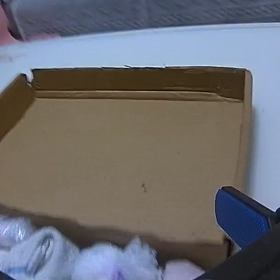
| straight-line distance pixel (26, 127) to pixel (153, 32) (centimeters) | 30 |
| camera-nearest of pixel (277, 248) and pixel (153, 32) | pixel (277, 248) |
| farther object (pixel (277, 120) | pixel (26, 127)) | pixel (26, 127) |
| pixel (143, 25) camera distance (centimeters) | 127 |
